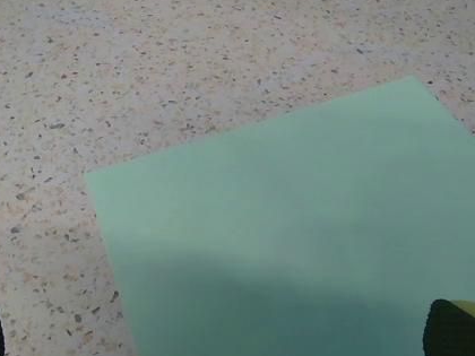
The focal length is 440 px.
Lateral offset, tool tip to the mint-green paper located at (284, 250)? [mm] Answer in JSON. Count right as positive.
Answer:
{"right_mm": 31}
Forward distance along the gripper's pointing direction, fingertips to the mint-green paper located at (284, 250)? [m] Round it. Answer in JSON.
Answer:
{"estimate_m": 0.08}
